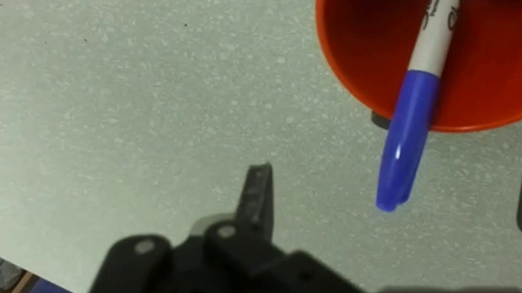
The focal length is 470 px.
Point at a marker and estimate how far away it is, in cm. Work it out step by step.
Pixel: (407, 131)
Edge pixels: (415, 46), (446, 55)
Apparent size = √((446 − 415)² + (55 − 46)²) = 32 px
Real size ≈ 1.1 cm
Distance = focal length × real size ÷ apparent size = 470 × 1.1 ÷ 32 = 16.2 cm
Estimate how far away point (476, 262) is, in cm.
36.1
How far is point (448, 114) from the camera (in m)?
0.18
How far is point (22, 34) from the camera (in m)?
0.33
